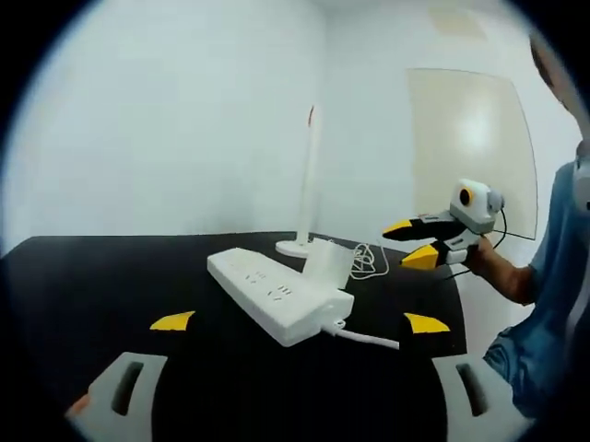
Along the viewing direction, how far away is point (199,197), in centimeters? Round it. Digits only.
57

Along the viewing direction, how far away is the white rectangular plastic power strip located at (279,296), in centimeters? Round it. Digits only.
18

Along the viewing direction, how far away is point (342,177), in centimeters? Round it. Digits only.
90

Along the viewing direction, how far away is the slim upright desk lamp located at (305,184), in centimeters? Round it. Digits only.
54

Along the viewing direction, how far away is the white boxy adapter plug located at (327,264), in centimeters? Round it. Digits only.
20

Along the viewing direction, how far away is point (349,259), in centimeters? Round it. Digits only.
22

